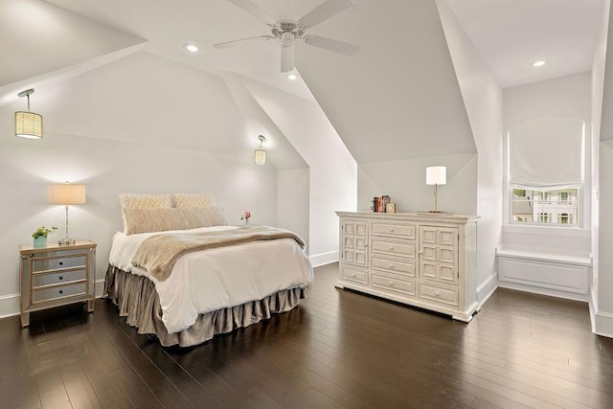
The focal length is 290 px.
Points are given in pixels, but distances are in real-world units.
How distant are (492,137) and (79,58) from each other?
15.4ft

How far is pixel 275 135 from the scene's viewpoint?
4977mm

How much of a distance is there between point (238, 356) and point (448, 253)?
237 centimetres

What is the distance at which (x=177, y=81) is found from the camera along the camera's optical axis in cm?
370

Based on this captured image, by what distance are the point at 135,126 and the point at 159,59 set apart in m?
1.01

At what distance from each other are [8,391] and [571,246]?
19.4ft

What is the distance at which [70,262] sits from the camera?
322 cm

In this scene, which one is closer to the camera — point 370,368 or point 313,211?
point 370,368

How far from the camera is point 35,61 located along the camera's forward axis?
2.33 meters

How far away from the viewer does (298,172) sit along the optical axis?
5477mm

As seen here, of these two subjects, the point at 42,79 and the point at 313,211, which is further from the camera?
the point at 313,211

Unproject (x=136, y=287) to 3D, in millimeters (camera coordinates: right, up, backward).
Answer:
(-1695, -831, -2918)

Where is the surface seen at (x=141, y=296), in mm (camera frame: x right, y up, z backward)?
(-1596, -888, -2826)

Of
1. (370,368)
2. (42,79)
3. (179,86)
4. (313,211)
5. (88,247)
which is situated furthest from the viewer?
(313,211)

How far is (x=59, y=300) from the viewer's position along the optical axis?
305cm

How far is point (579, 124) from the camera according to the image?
12.8 ft

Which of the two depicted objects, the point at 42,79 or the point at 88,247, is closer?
the point at 42,79

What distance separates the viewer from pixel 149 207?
150 inches

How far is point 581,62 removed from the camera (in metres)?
3.53

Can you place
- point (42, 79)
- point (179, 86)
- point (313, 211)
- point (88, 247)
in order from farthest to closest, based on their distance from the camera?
point (313, 211)
point (179, 86)
point (88, 247)
point (42, 79)

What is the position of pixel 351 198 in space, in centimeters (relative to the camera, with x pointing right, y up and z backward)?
(94, 12, -620)

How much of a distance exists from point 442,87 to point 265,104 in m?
2.49

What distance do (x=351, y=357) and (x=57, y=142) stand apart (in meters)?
3.95
